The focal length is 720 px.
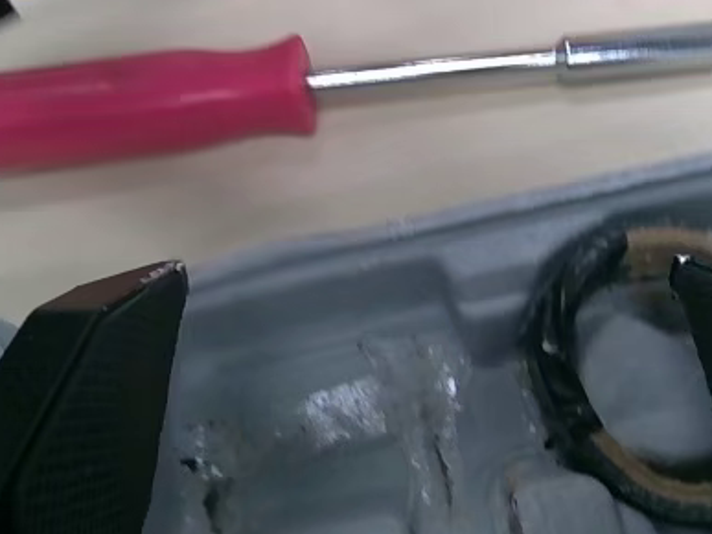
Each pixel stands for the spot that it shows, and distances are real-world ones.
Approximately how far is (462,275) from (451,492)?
0.034 m

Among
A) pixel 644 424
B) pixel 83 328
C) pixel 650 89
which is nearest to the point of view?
pixel 83 328

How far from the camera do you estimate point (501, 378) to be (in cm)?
12.2

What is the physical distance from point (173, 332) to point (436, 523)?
1.98 inches

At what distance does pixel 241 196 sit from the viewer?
0.556 ft

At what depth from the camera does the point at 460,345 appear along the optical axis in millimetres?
125

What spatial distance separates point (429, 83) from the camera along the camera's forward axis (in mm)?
166

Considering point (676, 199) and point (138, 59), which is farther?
point (138, 59)

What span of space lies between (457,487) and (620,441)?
0.026m

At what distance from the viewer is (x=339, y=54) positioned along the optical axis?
0.598 ft

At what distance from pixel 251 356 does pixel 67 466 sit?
0.216 feet

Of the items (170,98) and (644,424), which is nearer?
(644,424)

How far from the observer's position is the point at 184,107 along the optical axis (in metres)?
0.164

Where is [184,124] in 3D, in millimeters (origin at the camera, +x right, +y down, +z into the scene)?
(-40, -33, 167)

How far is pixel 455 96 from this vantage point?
0.168 metres

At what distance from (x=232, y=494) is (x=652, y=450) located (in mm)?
67

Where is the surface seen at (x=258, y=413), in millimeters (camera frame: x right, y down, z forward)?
(-17, 25, 127)

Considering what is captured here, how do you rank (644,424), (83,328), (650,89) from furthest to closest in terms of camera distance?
(650,89) > (644,424) > (83,328)

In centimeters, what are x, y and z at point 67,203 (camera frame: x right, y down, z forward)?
(-7.2, -1.6, 18.1)

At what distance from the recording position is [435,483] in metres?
0.116

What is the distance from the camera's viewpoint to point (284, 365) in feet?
0.424

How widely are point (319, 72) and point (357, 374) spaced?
0.252ft
